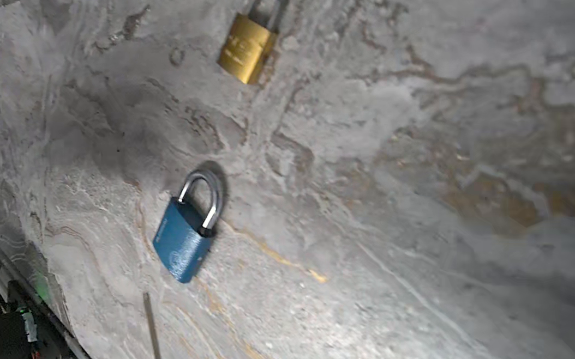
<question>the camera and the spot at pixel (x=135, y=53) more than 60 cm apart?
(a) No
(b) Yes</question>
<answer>a</answer>
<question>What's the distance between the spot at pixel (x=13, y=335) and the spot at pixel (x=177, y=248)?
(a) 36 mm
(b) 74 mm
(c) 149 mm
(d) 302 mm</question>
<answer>d</answer>
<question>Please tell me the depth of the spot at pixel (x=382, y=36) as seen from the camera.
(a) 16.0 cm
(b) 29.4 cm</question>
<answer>a</answer>
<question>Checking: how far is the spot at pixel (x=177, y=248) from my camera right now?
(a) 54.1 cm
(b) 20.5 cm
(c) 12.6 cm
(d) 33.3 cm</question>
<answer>b</answer>
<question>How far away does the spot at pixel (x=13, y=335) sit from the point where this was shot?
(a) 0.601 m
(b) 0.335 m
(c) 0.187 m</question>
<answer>b</answer>
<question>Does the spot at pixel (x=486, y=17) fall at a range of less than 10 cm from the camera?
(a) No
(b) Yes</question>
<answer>a</answer>
